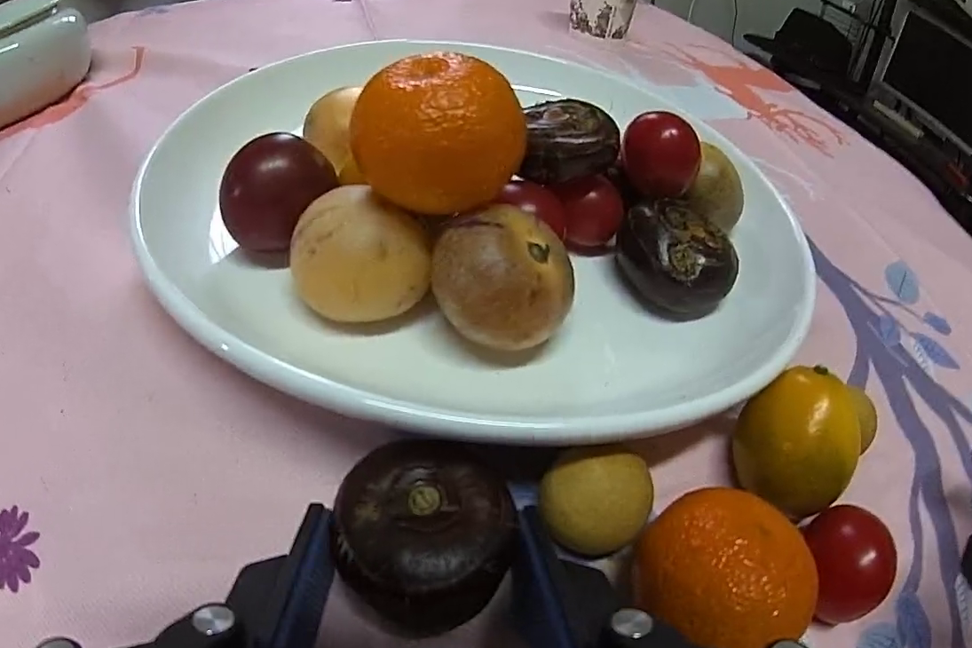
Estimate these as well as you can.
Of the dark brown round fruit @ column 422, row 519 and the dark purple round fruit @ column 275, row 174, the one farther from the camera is the dark purple round fruit.
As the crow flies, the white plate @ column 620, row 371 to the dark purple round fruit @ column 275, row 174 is 4.7 inches.
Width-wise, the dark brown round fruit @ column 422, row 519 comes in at 1.6 inches.
